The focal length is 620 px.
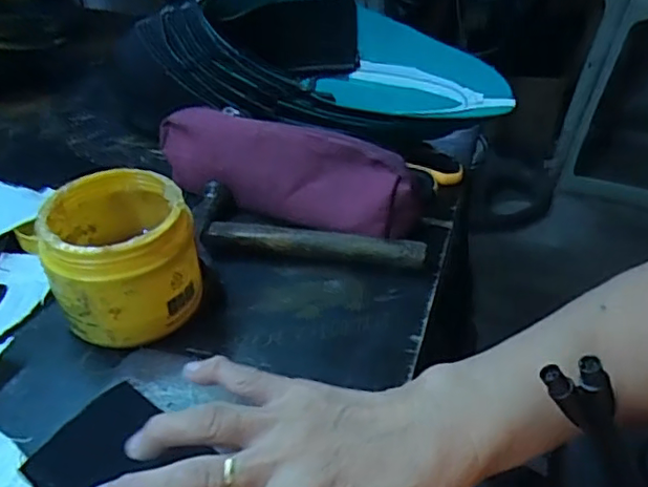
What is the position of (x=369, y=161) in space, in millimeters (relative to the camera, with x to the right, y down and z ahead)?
(34, -62, 468)

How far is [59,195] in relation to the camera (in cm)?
40.5

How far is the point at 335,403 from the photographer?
0.303 m

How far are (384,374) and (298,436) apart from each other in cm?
12.7

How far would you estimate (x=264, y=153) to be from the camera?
49.1 centimetres

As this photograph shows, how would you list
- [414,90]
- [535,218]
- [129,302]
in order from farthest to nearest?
1. [535,218]
2. [414,90]
3. [129,302]

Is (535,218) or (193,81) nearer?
(193,81)

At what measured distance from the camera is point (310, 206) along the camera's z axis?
0.489 m

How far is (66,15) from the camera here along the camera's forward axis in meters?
0.815

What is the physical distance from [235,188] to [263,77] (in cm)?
9.5

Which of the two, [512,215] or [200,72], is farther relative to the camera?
[512,215]

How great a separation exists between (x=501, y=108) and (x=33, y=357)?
0.427m

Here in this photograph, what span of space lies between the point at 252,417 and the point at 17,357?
0.201 metres

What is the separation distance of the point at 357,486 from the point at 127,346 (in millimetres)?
200

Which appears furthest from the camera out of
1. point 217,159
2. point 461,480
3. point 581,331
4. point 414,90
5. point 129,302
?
point 414,90

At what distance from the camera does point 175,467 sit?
0.910 ft

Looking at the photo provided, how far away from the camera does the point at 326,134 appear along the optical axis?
1.573 ft

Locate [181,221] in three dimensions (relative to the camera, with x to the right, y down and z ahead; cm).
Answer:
(-8.9, -1.3, 39.0)

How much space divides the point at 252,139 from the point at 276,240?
0.086 m

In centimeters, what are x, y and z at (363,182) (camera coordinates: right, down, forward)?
(3.0, -4.6, 47.1)

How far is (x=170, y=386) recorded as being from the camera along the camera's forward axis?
369 millimetres

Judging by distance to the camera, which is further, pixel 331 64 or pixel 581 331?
pixel 331 64

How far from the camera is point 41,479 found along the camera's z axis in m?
0.315
